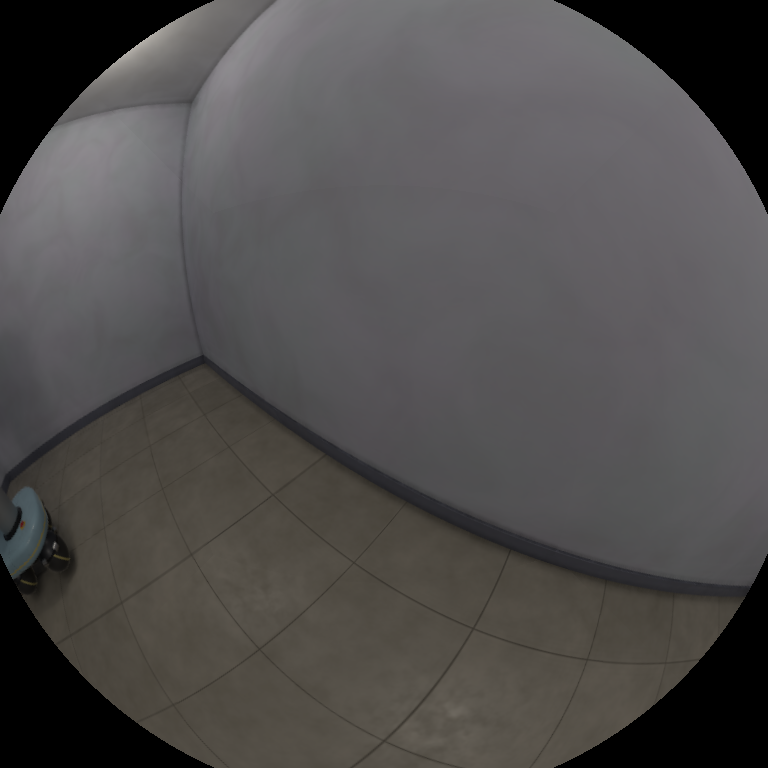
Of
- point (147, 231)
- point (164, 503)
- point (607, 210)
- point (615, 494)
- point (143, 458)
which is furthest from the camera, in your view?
point (147, 231)

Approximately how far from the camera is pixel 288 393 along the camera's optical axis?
1028mm

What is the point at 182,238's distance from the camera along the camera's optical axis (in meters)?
1.34

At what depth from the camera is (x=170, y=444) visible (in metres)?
0.98

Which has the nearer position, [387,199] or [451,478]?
[387,199]

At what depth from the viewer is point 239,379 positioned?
139.5 centimetres

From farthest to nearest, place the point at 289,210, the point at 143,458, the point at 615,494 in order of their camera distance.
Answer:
the point at 143,458 > the point at 289,210 > the point at 615,494

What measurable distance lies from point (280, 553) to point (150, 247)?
2215 millimetres

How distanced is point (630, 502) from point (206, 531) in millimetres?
1264

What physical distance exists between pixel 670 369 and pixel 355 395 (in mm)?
788

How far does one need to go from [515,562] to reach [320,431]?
86.3cm

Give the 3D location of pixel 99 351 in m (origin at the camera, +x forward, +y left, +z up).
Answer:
(1.017, 2.152, 0.246)

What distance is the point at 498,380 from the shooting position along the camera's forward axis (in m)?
0.47

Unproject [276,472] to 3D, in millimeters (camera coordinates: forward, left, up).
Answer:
(918, 435, -358)

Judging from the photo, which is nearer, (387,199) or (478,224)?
(478,224)

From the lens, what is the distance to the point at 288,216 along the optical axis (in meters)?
0.62

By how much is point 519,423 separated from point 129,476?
162.2 centimetres

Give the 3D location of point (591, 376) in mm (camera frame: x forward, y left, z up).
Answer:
(348, -373, 13)

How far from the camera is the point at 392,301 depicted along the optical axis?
1.787 feet

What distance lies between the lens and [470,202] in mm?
352

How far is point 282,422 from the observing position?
1.18 metres

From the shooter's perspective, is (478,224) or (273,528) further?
(273,528)

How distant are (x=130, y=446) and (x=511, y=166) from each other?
6.405 ft
